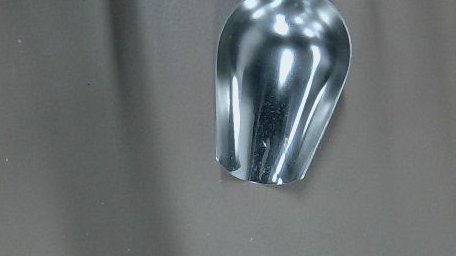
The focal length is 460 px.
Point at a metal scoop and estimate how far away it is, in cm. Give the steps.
Pixel: (281, 100)
Edges: (216, 59), (349, 66)
Size in the image = sqrt((349 - 216)**2 + (66 - 59)**2) = 133 px
Physical size ~ 9.6 cm
Depth = focal length * physical size / size in the image = 460 * 9.6 / 133 = 33.2 cm
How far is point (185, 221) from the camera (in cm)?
37.7
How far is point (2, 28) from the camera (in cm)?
36.8
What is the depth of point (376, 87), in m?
0.370
